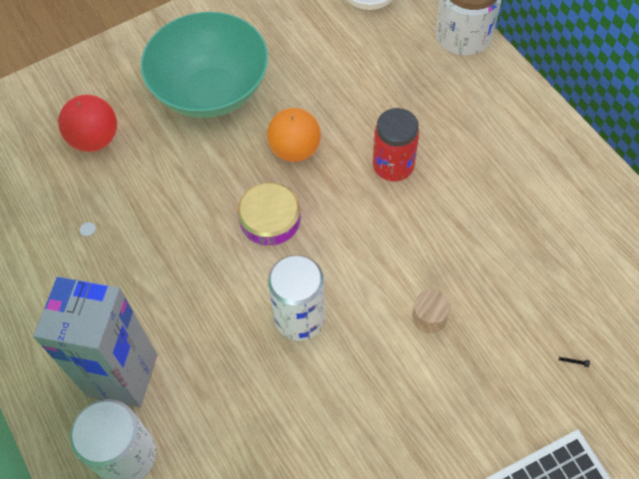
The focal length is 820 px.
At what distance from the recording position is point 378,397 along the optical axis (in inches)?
39.99

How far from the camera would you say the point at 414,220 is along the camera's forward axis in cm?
113.4

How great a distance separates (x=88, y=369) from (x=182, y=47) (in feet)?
1.832

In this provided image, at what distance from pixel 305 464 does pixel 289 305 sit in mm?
195

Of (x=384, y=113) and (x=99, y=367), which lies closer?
(x=99, y=367)

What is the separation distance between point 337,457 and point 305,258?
9.52 inches

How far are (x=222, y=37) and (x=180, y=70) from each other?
3.22 inches

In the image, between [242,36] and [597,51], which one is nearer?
[242,36]

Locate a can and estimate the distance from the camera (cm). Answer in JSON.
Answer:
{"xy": [113, 441], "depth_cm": 88.6}

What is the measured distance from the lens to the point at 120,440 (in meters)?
0.887

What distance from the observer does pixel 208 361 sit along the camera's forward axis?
1043 mm

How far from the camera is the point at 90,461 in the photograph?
0.878m

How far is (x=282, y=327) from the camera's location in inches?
40.54

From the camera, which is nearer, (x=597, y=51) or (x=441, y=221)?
(x=441, y=221)

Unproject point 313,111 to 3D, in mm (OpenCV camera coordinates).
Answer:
(-10, -192, 1226)

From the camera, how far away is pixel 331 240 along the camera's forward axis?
112.1 cm

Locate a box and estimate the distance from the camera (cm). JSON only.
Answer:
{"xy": [97, 340], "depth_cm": 84.0}

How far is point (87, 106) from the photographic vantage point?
1.146 metres

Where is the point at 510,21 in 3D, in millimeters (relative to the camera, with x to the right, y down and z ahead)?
(359, -409, 1537)
